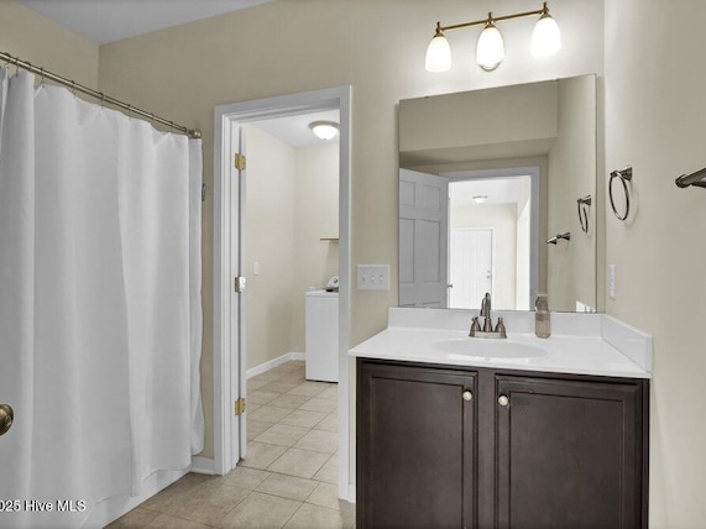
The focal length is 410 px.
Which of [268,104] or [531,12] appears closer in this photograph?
[531,12]

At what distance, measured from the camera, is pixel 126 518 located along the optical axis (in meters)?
1.91

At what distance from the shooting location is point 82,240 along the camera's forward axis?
169 cm

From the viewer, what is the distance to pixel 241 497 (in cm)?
204

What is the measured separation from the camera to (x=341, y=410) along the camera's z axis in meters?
2.02

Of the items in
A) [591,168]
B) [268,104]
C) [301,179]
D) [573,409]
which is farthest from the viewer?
[301,179]

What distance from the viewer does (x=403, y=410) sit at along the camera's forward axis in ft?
4.52

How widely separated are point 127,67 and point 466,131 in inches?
80.9

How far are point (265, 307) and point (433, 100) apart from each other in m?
3.10

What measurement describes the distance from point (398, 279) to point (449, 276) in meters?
0.24

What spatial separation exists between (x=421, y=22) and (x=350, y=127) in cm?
57

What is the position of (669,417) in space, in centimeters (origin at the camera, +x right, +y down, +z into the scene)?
(81, 39, 102)

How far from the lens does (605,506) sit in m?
1.14

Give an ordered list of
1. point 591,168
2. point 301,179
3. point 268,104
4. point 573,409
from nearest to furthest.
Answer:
point 573,409 → point 591,168 → point 268,104 → point 301,179

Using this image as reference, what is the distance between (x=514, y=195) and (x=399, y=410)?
1.08 metres

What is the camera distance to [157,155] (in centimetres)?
205

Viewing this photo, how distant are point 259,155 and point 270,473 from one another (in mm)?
3074

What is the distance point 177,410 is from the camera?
212cm

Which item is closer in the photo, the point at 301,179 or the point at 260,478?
the point at 260,478

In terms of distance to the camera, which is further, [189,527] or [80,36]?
[80,36]

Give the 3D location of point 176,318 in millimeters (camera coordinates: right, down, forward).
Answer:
(-885, 271, 2102)

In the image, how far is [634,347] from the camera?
4.09ft

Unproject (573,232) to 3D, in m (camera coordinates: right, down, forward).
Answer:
(0.95, -0.14, 1.73)
